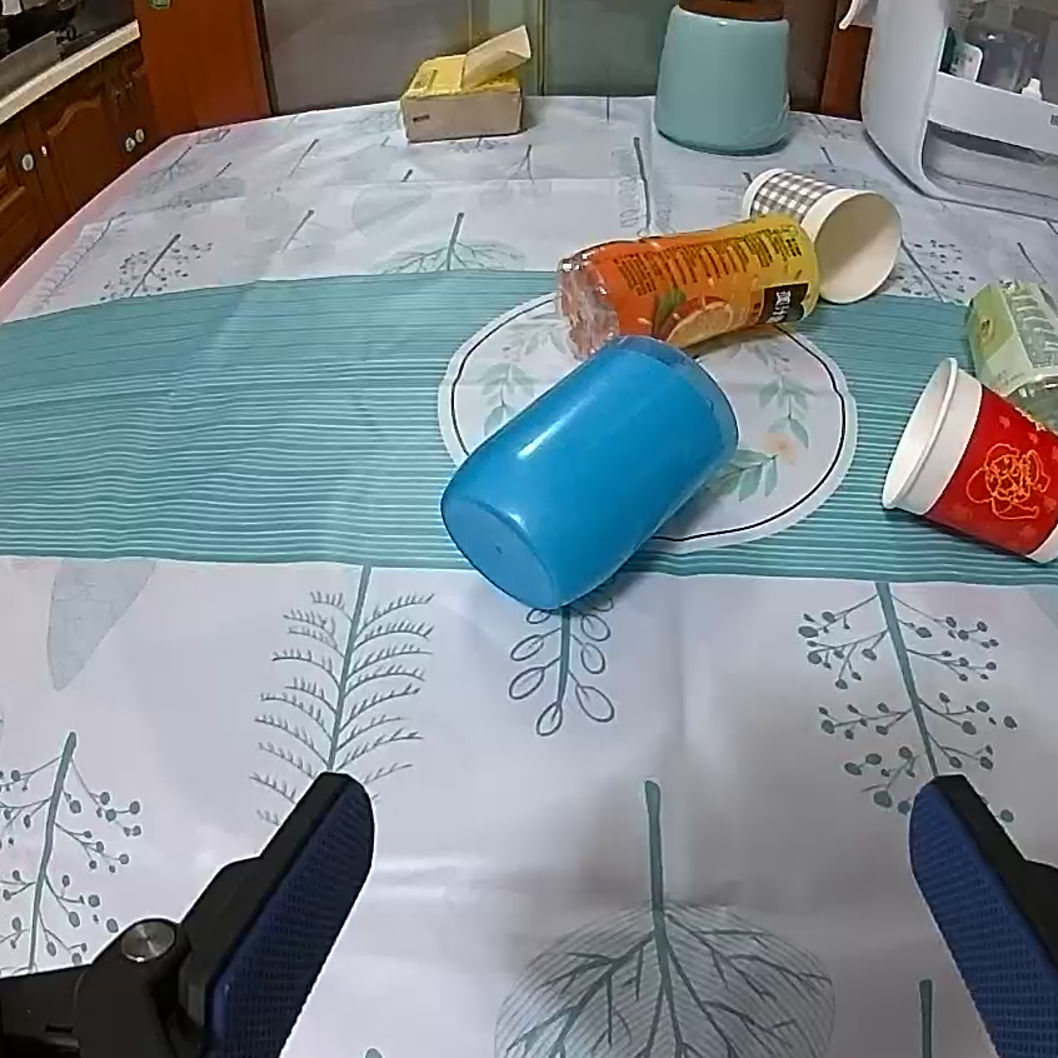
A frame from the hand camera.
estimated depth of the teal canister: 19.8 inches
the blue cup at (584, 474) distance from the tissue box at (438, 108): 19.1 inches
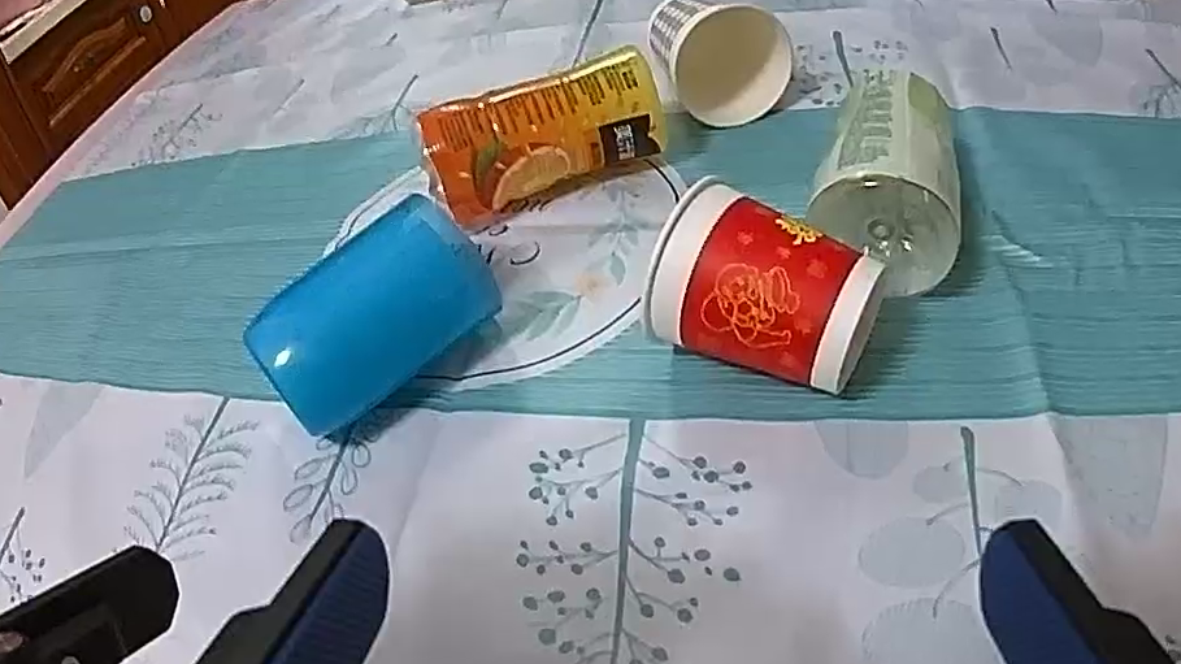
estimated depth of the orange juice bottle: 14.9 inches
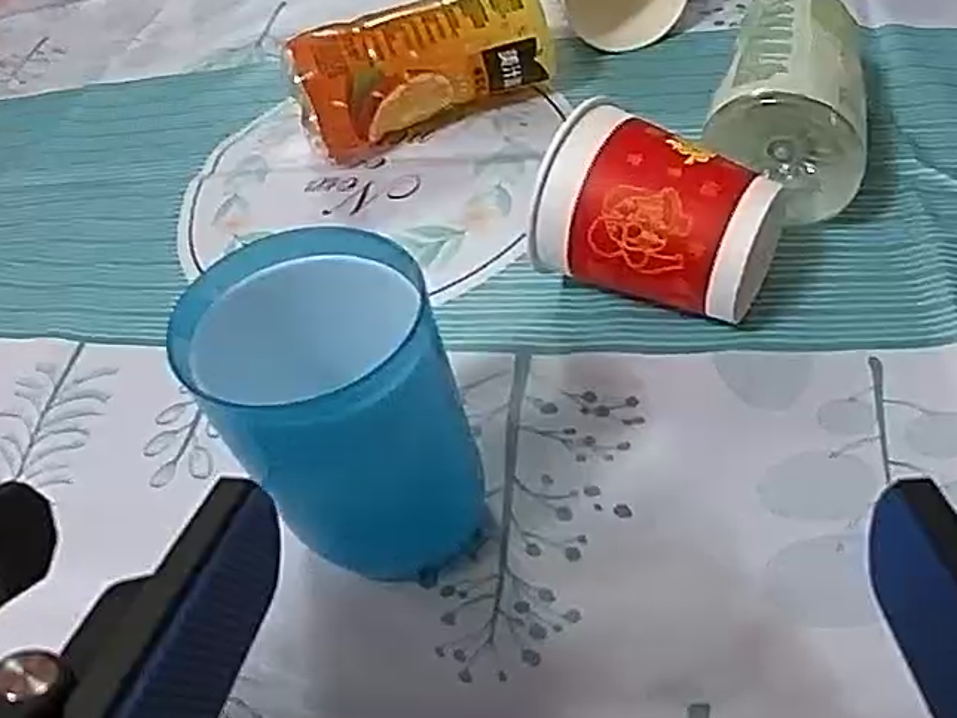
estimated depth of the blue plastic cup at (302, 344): 8.7 inches
